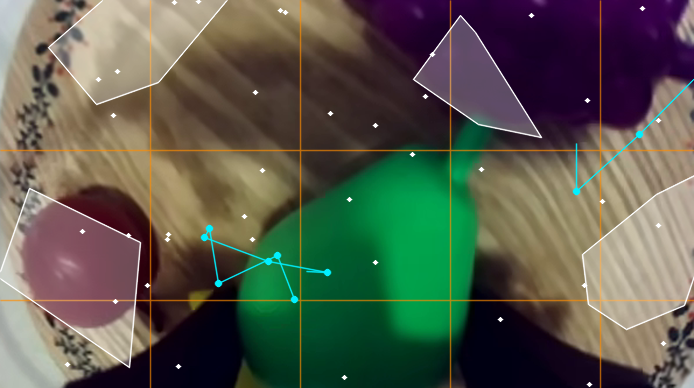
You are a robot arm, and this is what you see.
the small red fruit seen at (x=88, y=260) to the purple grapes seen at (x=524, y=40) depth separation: 1.3 in
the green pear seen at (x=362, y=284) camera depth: 4.2 in
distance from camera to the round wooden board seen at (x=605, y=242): 5.8 in
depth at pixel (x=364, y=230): 4.4 in
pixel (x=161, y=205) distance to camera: 6.6 in
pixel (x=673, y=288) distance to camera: 5.6 in
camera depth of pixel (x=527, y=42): 3.9 in
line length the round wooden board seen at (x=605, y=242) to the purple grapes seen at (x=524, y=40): 3.6 in
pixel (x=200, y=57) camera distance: 6.1 in
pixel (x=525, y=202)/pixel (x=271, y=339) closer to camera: pixel (x=271, y=339)
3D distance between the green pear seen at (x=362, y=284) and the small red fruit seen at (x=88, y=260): 3.7 in
